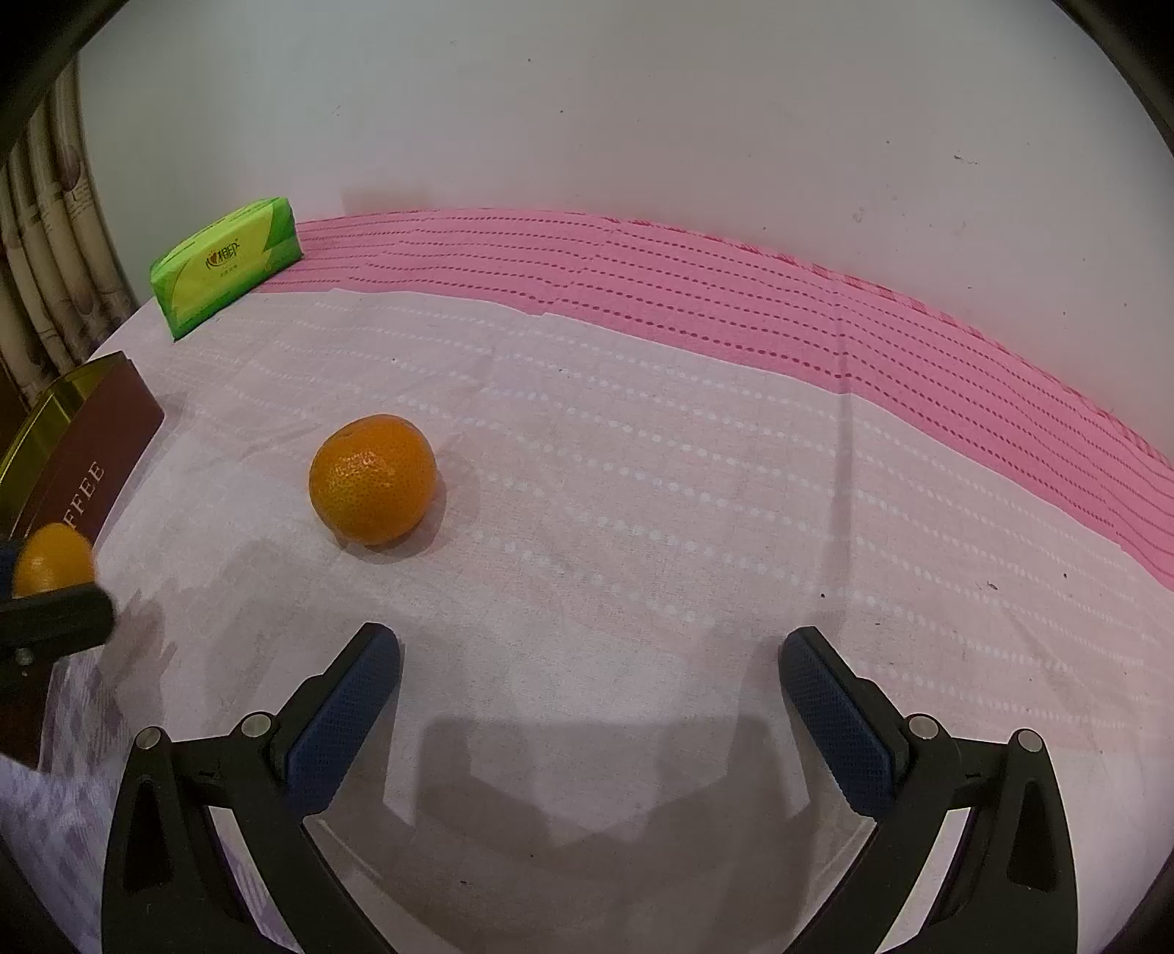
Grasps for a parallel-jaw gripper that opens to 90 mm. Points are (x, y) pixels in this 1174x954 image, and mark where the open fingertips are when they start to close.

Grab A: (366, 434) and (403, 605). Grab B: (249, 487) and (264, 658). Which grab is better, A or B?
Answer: A

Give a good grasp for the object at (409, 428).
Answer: [[296, 554], [463, 440]]

